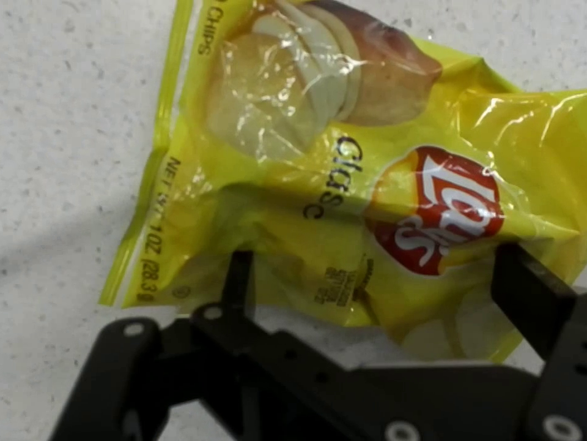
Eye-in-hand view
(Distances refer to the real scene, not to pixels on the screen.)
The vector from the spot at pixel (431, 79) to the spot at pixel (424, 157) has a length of 0.026m.
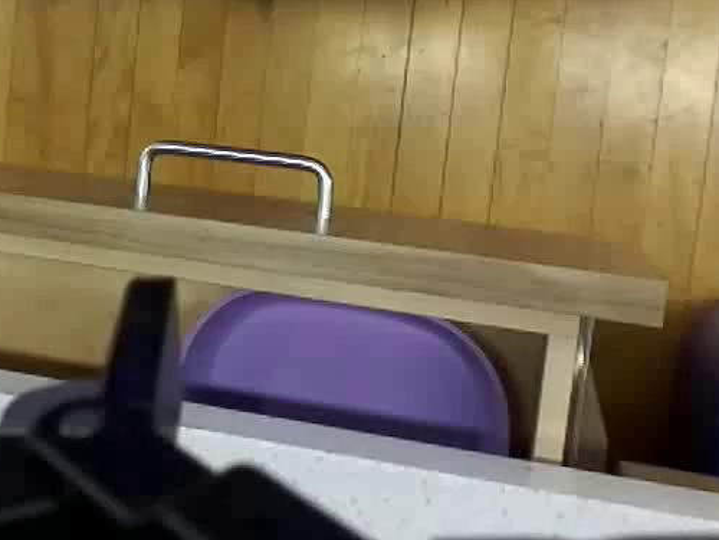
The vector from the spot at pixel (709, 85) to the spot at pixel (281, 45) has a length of 0.528m.
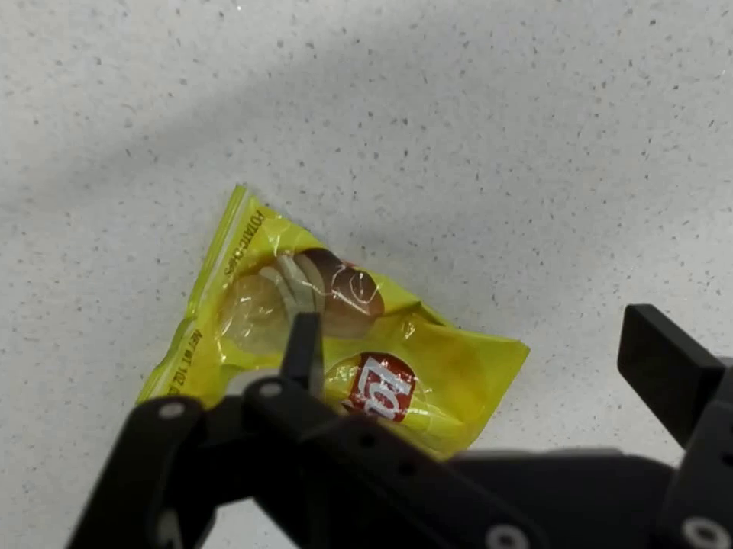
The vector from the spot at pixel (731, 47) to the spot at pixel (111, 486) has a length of 0.286m.
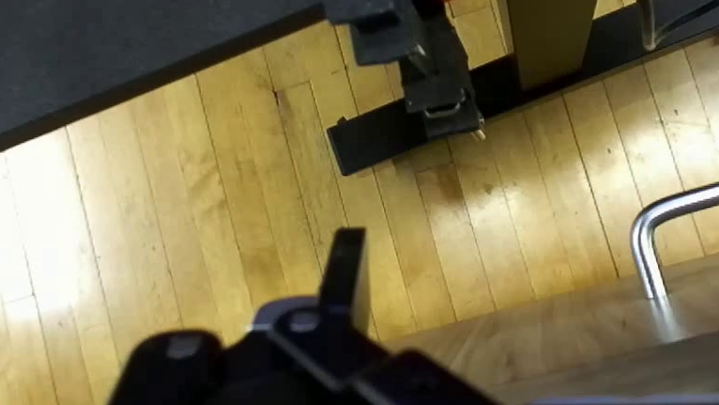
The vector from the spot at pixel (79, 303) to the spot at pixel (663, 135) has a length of 0.958m.
